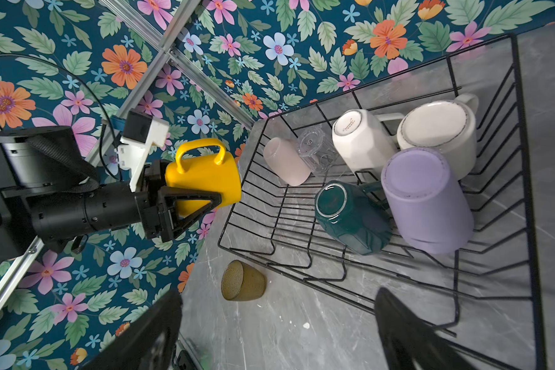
If the column index for the yellow mug at [210, 172] were accidentally copied from the dark green mug at [352, 218], would it be too small or too large, with columns numbered left to right?
too large
To help a person at the camera spot the yellow mug at [210, 172], should I tell them it's right or left of the lilac tumbler at [433, 216]?
left
